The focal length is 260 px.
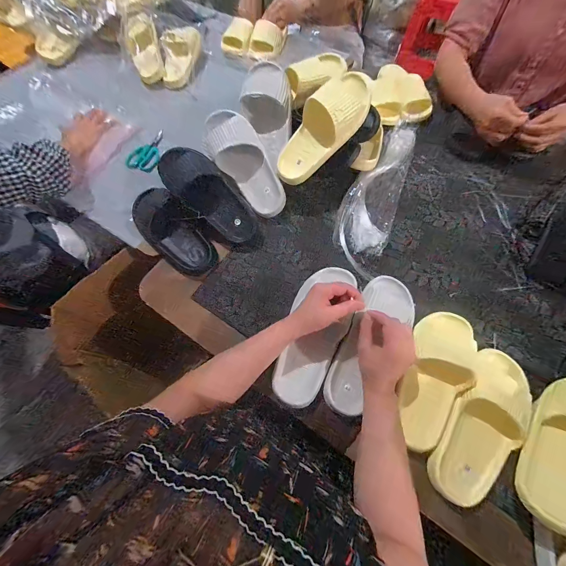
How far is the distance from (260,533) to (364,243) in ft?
1.668

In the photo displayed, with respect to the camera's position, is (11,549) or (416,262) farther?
(416,262)

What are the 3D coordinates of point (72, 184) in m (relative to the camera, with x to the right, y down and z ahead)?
(-0.488, -0.229, 0.602)

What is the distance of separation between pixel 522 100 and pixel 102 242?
4.286 ft

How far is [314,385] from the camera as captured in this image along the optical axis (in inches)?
17.64

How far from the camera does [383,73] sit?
2.552 feet

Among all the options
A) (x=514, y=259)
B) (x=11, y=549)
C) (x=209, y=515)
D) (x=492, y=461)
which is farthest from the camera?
(x=514, y=259)

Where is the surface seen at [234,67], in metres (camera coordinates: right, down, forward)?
(-0.164, -0.725, 0.871)

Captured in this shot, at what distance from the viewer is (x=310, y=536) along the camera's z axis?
0.754 feet

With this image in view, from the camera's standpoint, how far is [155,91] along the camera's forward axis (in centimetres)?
85.5

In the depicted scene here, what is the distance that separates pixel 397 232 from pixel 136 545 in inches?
24.58

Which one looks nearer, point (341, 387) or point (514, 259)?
point (341, 387)

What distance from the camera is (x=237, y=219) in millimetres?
570

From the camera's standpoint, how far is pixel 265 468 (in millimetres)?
266

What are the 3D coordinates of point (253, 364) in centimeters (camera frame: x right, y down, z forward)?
(-5.1, 13.9, 44.0)

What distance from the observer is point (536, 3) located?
2.047 ft

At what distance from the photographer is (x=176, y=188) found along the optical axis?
56.1 cm

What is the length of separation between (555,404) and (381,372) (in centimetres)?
28.2

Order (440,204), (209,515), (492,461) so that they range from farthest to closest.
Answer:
1. (440,204)
2. (492,461)
3. (209,515)

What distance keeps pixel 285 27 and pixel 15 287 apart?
4.014 ft

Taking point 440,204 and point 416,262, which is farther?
point 440,204

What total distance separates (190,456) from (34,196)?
2.056 ft

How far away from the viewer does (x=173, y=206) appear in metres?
0.570
